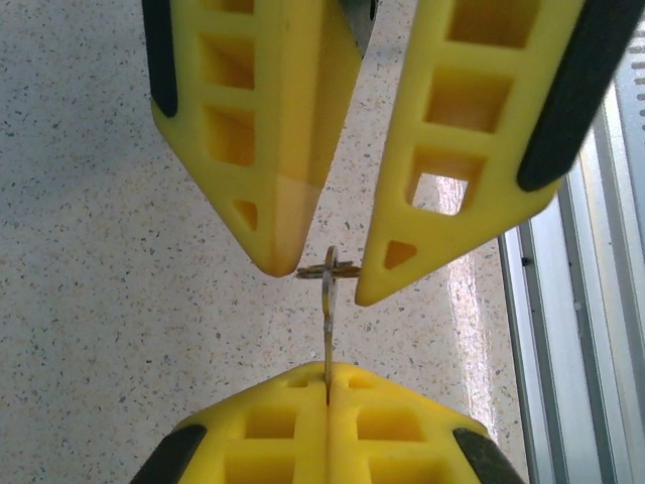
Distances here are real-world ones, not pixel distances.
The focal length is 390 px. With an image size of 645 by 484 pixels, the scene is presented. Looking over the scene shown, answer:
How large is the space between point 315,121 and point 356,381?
0.054 metres

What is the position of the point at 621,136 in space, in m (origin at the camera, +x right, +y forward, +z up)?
(0.197, 0.256, 0.069)

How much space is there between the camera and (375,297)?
7.1 centimetres

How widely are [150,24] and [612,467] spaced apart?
32.7 centimetres

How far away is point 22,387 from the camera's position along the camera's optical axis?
0.253 meters

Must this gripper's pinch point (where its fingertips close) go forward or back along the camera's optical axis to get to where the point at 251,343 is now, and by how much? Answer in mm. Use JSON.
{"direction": "forward", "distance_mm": 161}

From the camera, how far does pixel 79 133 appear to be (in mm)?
265

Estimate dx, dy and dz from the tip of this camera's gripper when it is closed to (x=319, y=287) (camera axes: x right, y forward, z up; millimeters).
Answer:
(-3, 163, 4)

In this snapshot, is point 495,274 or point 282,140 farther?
point 495,274

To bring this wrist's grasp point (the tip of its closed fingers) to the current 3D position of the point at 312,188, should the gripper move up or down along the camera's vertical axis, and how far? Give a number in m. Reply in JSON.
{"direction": "up", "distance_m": 0.046}

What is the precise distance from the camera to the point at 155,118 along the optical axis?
2.79 inches

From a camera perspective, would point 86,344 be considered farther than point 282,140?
Yes

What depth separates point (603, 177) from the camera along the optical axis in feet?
0.830

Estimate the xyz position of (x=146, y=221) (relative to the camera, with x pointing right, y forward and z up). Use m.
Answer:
(-0.117, 0.260, 0.013)

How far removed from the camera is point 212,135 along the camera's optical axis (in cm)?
7.1

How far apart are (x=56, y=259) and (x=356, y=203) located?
203 mm

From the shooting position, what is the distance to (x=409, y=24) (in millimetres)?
266

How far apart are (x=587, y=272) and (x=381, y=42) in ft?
0.668

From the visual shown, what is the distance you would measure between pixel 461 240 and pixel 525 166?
0.014 m

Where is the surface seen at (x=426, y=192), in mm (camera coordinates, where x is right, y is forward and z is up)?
(68, 257, 32)

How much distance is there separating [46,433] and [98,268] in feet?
0.361

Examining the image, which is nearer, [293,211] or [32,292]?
[293,211]

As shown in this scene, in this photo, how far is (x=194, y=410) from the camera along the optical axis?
251 millimetres

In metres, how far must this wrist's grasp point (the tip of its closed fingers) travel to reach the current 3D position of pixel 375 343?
0.165

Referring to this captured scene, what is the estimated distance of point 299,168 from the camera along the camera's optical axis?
7.6 cm
